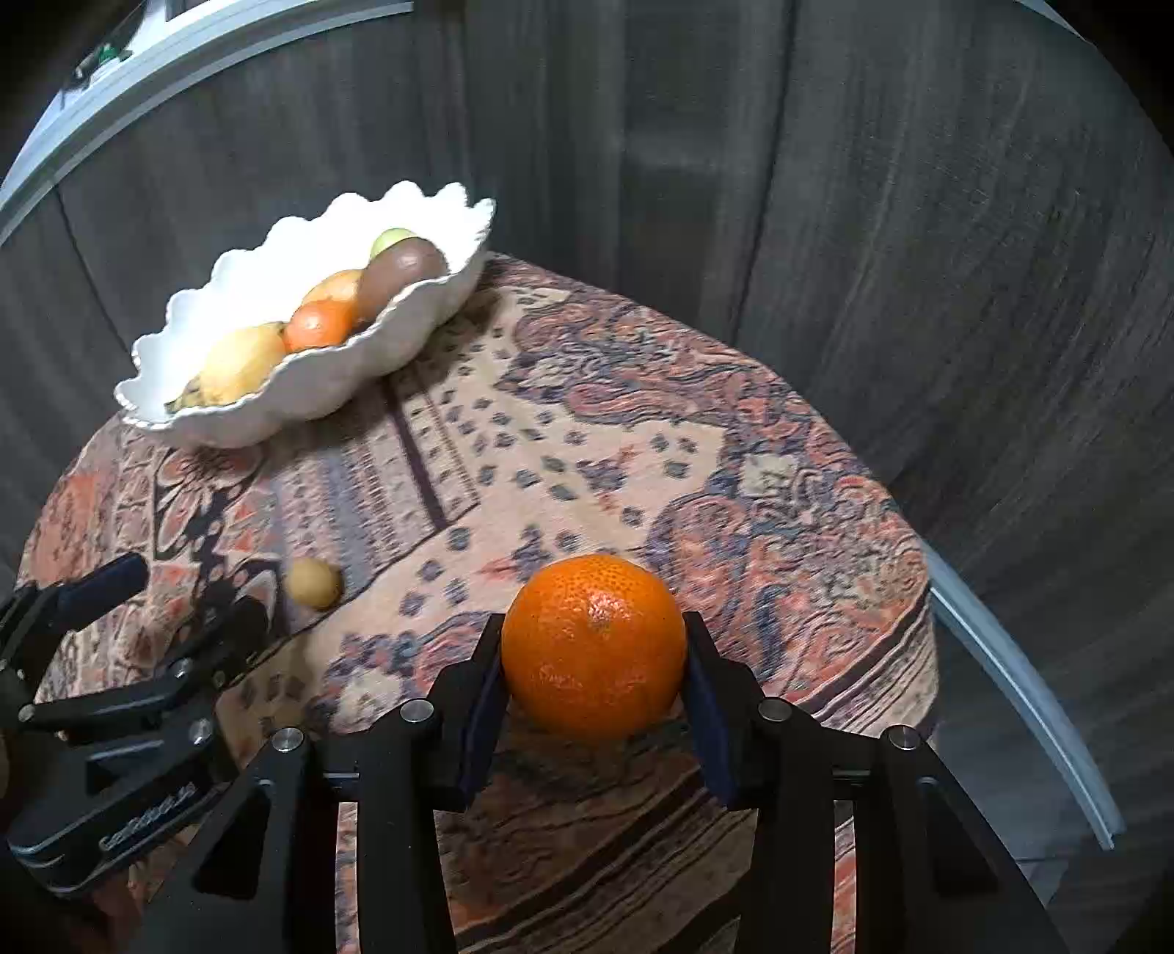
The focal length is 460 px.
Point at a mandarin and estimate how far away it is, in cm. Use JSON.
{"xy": [593, 637], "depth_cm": 8.9}
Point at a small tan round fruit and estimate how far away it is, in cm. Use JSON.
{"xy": [312, 581], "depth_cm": 15.4}
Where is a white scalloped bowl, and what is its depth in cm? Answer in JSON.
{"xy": [254, 286], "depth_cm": 27.2}
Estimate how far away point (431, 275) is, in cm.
22.5
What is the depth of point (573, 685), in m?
0.086
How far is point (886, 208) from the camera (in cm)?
14.6
